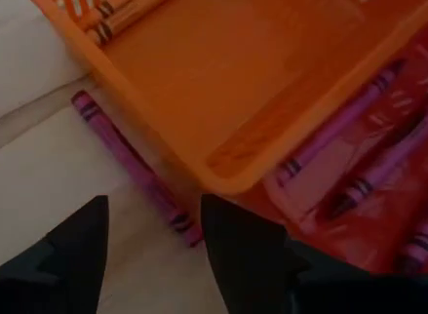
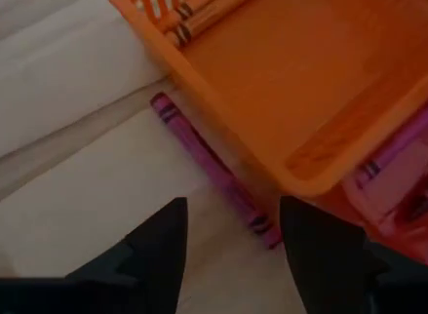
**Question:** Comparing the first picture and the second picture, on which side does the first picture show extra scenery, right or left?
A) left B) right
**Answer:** B

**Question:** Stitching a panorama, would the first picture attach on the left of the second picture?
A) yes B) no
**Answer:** B

